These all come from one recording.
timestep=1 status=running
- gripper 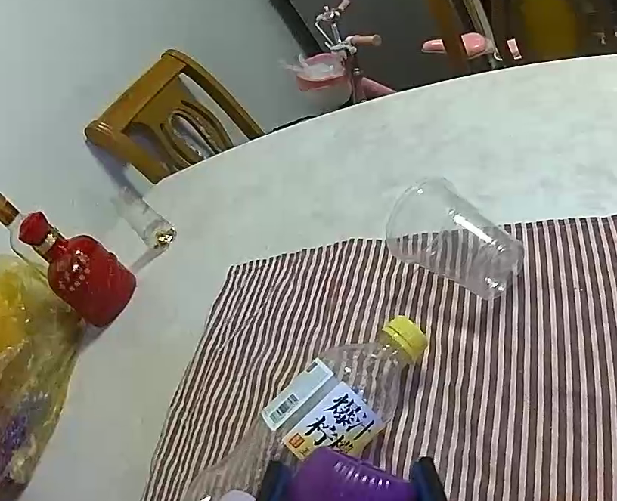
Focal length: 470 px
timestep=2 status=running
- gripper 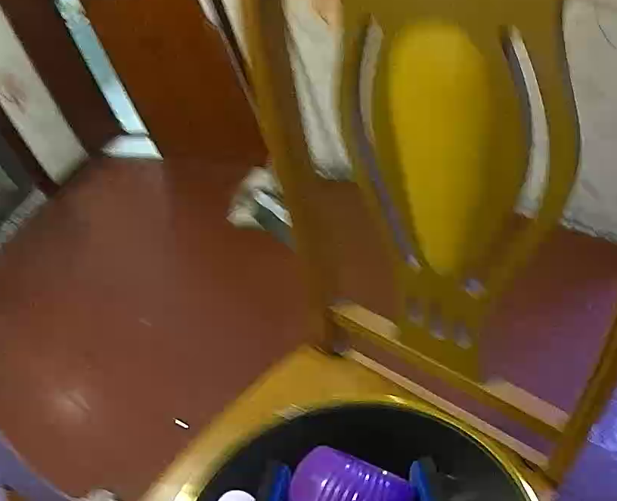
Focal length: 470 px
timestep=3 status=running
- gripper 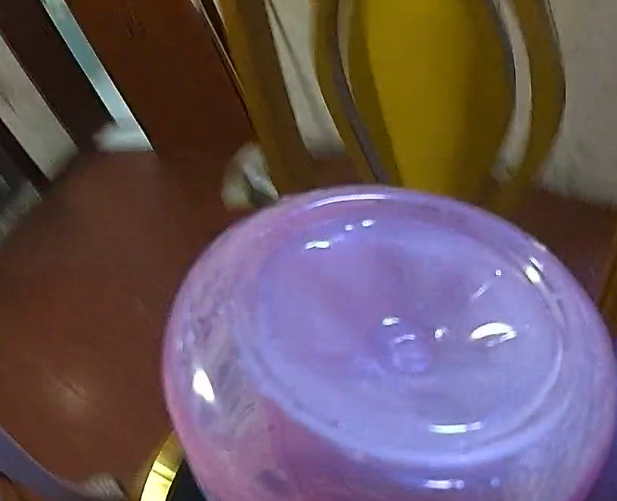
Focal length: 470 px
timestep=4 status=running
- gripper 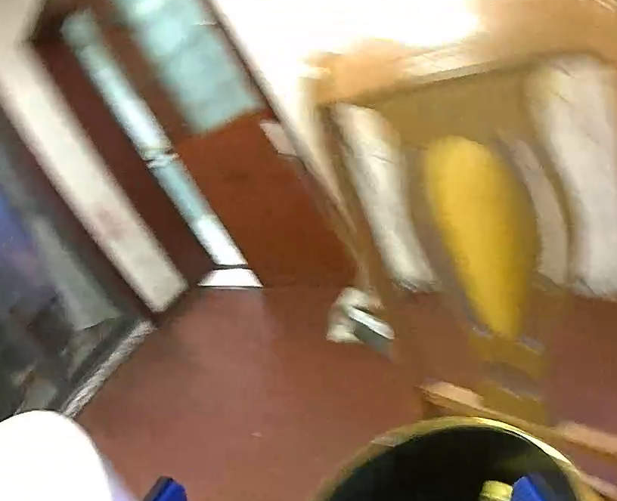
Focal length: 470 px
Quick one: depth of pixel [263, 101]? 1656 mm
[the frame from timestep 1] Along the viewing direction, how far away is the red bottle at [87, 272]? 603 mm
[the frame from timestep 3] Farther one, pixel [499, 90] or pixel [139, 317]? pixel [139, 317]
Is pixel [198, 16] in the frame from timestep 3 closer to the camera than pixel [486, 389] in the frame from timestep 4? no
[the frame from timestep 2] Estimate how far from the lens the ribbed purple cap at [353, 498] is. 90 mm
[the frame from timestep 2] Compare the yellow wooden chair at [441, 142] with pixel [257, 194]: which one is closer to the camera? the yellow wooden chair at [441, 142]
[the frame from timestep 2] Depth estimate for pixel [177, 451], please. 1069 mm
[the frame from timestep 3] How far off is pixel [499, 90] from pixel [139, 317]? 1337 mm
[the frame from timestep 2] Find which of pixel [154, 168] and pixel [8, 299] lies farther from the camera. pixel [154, 168]
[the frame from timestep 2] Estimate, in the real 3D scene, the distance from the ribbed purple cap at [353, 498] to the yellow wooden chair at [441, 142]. 320 mm
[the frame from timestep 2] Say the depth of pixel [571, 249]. 1159 mm
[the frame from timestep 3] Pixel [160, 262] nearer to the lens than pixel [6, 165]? yes
